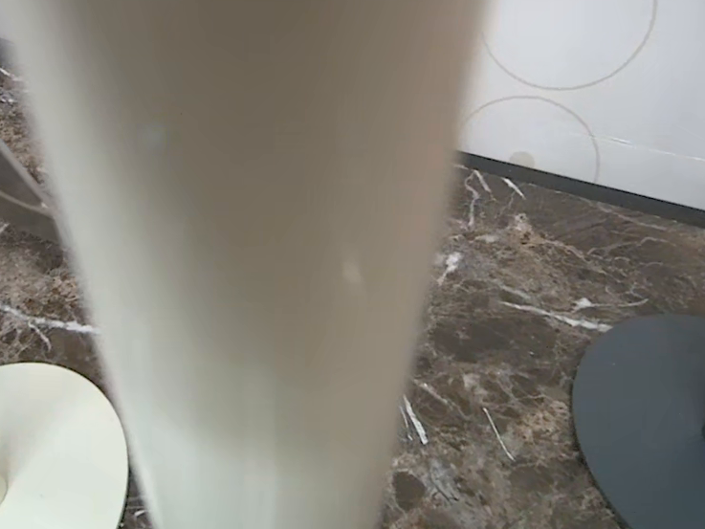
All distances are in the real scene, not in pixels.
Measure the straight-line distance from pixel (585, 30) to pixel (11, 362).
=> The distance is about 0.405 metres.
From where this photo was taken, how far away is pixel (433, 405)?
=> 0.358 metres, roughly.
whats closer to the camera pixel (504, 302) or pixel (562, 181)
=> Pixel (504, 302) is nearer the lens.
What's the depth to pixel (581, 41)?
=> Close to 0.433 metres.
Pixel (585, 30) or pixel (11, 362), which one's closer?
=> Looks like pixel (11, 362).
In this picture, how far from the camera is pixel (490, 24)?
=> That's 0.442 metres.
